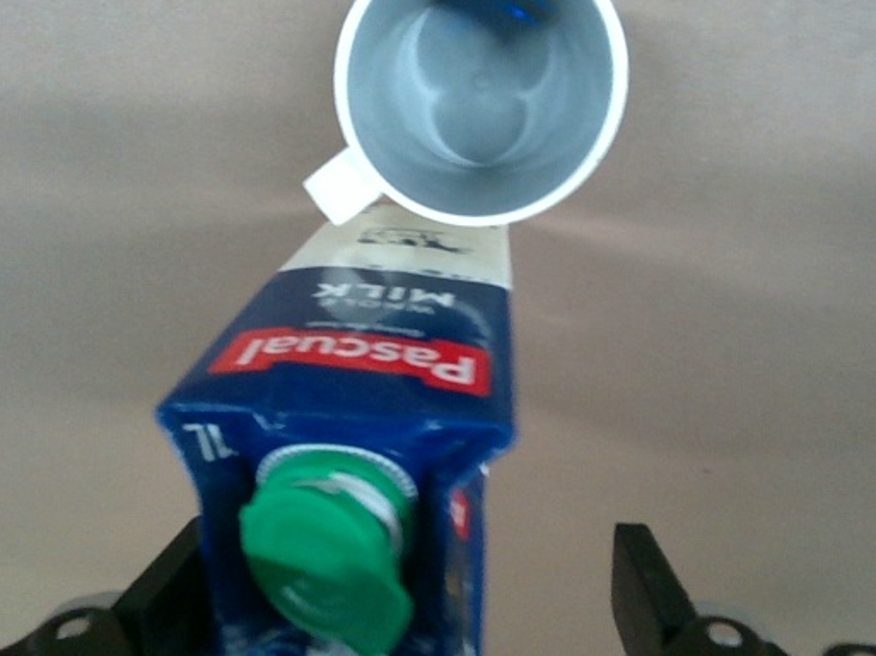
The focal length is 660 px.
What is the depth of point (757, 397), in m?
0.32
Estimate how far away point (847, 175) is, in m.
0.28
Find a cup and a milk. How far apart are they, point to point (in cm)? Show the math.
Cup: pixel (478, 72), depth ≈ 27.4 cm
Milk: pixel (359, 407), depth ≈ 11.2 cm
Gap in the image plane ≈ 11.7 cm
Depth gap = 27.4 - 11.2 = 16.2 cm
Total distance = √(gap in the image plane² + depth gap²) = √(11.7² + 16.2²) = 20.0 cm
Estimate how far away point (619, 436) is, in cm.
33.0
